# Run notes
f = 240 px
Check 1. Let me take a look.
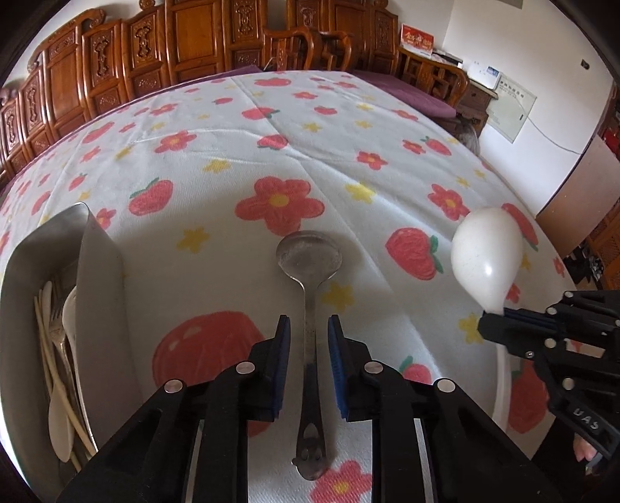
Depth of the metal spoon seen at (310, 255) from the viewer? 159 mm
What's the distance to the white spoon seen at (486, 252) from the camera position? 106 mm
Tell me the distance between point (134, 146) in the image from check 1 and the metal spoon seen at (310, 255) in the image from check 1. 296 mm
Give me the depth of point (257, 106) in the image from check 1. 300 mm
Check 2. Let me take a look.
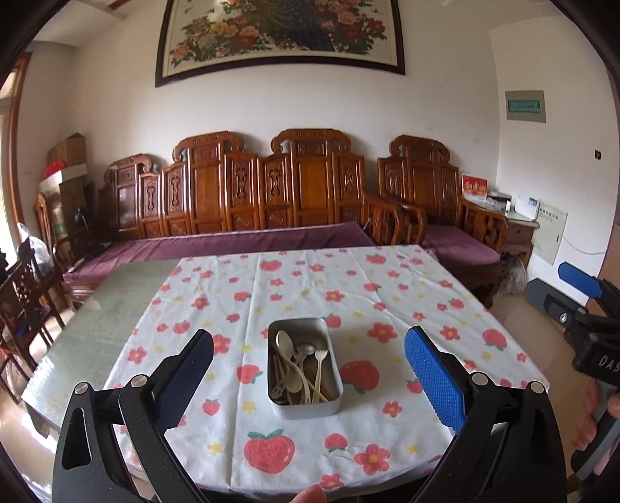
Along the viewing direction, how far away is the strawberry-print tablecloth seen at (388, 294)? 662 mm
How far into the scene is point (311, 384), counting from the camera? 392 mm
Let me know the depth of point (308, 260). 858 mm
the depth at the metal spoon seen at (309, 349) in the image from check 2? 483 mm
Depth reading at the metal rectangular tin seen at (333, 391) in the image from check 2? 391 mm
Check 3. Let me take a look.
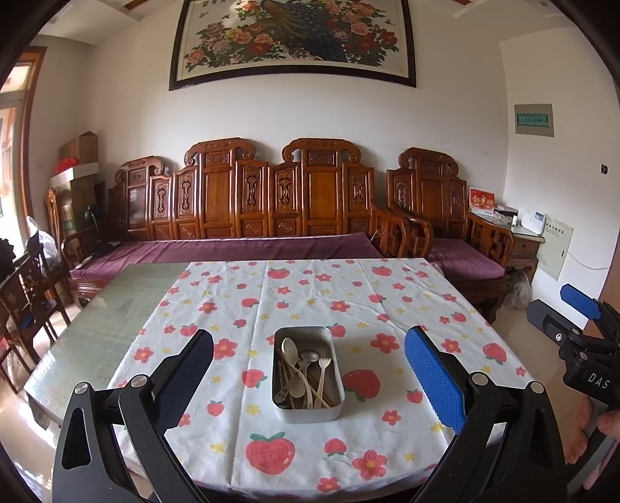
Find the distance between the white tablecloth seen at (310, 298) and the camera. 711 mm
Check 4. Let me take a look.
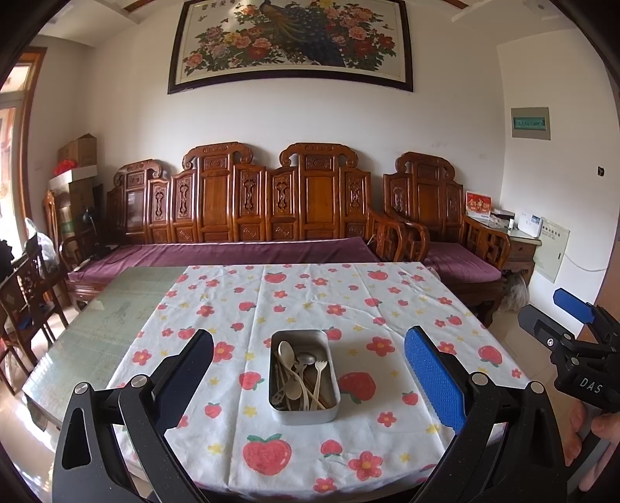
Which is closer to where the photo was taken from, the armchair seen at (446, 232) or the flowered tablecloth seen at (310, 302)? The flowered tablecloth
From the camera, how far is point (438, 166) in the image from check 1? 260 mm
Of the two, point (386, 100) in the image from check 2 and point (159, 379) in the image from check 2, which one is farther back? Point (386, 100) in the image from check 2
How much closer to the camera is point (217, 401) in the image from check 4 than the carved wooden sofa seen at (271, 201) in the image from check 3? 1122 mm
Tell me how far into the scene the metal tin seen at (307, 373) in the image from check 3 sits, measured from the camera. 448 mm
